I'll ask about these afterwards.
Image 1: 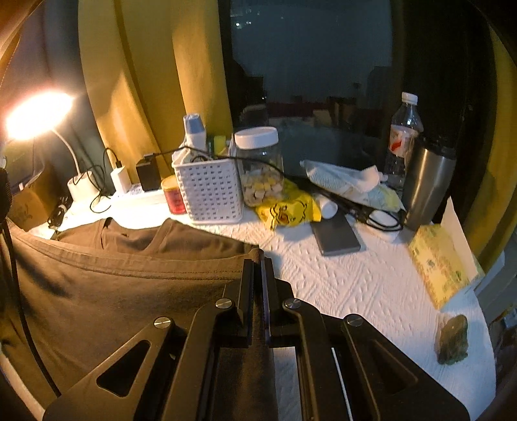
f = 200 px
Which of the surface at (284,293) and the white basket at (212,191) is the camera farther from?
white basket at (212,191)
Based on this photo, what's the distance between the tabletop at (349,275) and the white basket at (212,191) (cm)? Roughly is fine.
23
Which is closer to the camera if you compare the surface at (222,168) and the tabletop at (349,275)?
tabletop at (349,275)
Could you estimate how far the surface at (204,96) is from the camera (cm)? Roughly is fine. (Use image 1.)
27
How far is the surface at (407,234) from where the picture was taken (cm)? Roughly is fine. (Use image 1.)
27
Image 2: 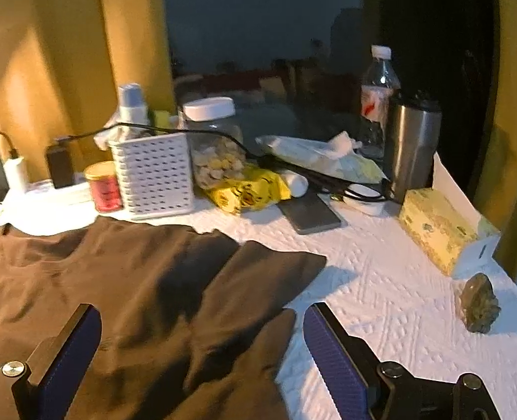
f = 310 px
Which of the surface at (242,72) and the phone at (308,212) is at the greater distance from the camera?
surface at (242,72)
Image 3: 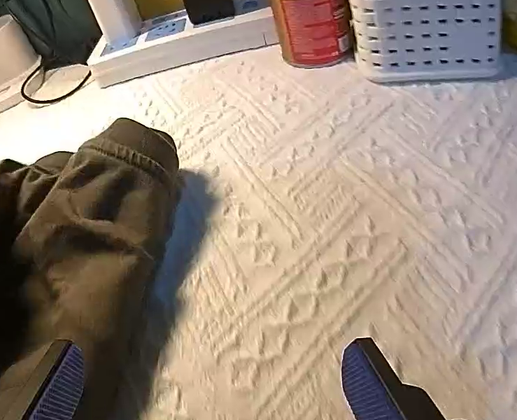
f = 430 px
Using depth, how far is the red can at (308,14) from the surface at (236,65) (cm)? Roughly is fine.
7
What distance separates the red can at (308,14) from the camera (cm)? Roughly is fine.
26
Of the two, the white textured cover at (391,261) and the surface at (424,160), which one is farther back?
surface at (424,160)
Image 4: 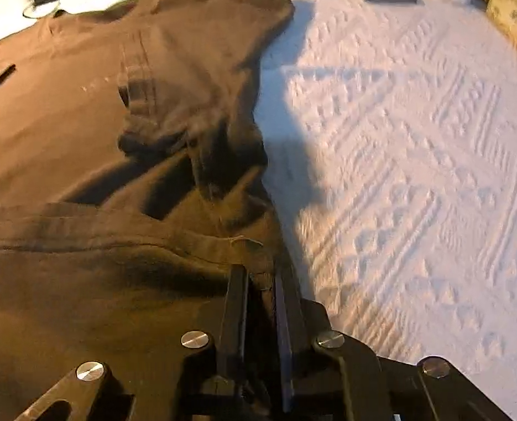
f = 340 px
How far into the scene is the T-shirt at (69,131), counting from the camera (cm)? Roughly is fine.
21
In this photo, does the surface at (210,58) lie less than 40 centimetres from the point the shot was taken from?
yes
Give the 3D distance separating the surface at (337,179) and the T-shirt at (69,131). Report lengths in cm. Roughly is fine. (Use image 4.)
19
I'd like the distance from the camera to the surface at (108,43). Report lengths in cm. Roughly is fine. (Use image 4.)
29
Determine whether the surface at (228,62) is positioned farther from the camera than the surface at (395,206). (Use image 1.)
yes
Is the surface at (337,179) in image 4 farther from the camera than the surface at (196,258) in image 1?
no
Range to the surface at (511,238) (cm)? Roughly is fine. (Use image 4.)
14
